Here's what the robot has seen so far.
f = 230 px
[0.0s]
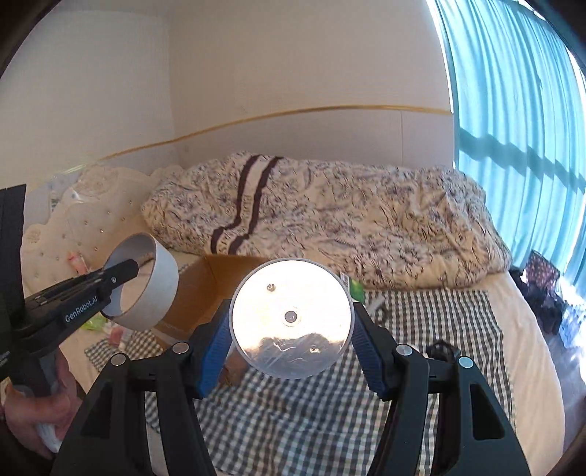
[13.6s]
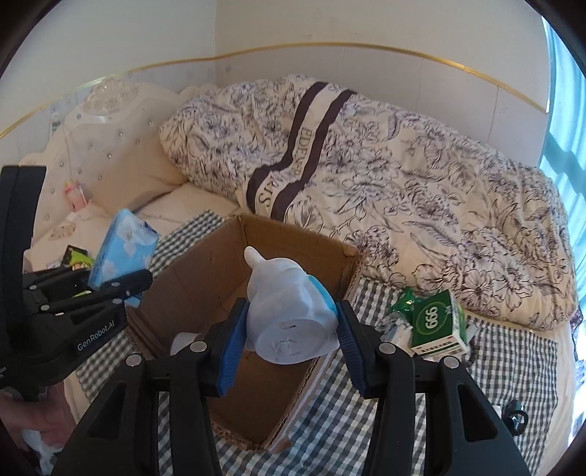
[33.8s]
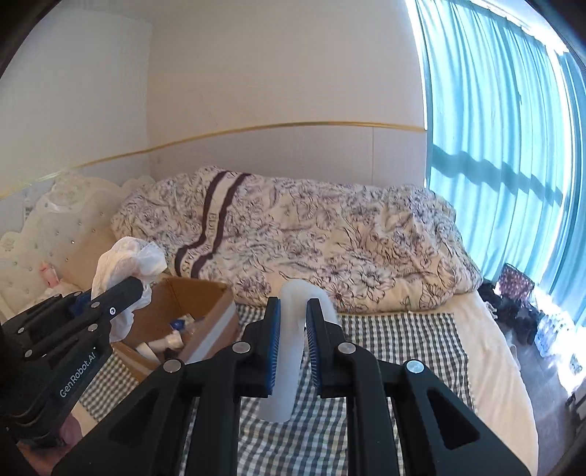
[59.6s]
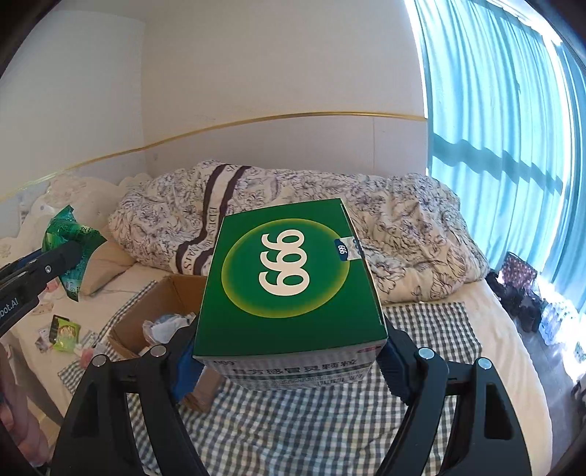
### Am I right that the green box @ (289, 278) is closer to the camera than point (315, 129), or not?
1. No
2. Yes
2

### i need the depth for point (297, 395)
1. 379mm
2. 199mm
1

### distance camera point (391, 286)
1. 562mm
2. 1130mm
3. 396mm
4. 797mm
1

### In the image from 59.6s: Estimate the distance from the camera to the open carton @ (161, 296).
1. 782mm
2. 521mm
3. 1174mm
2

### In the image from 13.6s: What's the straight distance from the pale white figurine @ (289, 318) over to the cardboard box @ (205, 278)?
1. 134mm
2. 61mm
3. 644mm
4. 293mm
4

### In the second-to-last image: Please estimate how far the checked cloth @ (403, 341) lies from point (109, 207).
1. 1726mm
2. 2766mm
1

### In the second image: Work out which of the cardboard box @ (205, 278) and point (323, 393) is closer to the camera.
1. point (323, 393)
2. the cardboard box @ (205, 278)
1

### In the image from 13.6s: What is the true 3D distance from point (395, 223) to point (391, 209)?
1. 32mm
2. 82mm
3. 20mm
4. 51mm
4

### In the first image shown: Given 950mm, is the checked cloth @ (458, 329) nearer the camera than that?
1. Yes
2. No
1

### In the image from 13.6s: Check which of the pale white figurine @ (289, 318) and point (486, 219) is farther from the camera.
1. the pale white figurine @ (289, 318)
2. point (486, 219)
2

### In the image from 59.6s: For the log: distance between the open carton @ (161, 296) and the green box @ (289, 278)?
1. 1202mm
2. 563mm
2

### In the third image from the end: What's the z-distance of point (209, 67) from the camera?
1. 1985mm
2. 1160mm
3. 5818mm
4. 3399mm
2

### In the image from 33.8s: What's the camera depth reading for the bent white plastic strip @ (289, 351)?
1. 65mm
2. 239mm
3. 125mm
3

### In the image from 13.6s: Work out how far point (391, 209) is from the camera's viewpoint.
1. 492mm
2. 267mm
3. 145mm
1

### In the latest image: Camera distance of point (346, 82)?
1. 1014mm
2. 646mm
1

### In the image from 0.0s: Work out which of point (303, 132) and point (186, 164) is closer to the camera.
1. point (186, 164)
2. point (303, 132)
2

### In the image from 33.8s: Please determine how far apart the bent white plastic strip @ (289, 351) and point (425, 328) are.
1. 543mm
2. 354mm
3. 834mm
1

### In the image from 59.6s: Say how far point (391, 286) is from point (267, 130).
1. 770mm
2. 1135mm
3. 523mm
2

